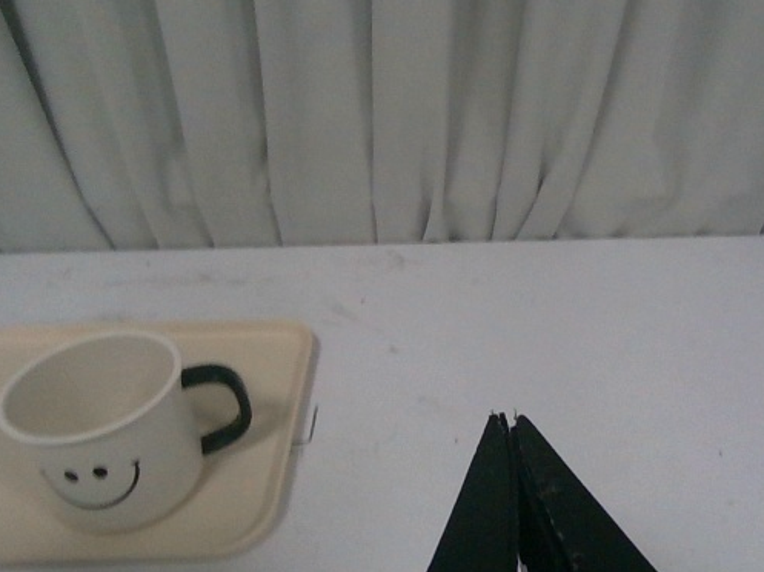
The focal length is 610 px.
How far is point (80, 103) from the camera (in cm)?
53.7
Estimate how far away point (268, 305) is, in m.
0.57
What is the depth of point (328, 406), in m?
0.46
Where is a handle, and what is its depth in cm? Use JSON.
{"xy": [203, 374], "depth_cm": 37.3}
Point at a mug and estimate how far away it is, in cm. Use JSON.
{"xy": [131, 437], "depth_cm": 32.5}
